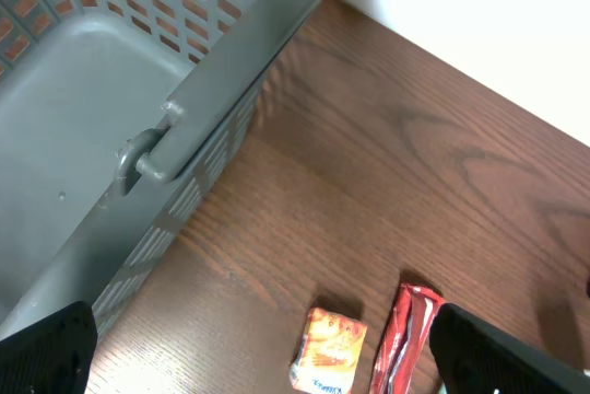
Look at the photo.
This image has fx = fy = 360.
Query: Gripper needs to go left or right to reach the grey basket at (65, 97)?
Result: left
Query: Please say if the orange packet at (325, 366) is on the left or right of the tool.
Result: right
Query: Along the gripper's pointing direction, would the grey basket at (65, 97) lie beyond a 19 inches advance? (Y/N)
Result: N
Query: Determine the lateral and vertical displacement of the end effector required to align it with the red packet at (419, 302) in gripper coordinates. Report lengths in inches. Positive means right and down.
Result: [6.1, 6.8]
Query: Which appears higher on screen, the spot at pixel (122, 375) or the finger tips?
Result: the finger tips
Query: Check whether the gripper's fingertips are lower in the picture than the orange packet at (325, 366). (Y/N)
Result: N
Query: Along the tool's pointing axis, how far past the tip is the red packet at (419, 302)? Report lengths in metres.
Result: 0.196
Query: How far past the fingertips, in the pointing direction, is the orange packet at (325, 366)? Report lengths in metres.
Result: 0.151
